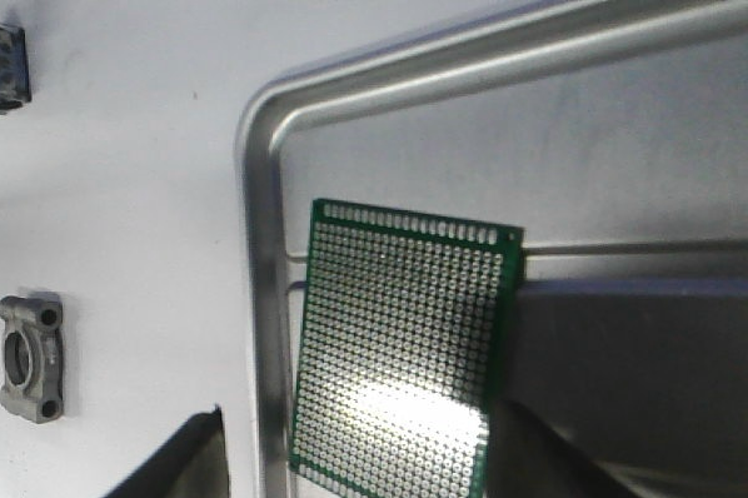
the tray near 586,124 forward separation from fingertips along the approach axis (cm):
2.9
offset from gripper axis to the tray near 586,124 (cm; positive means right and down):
+4.5, -5.8
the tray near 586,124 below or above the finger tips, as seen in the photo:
above
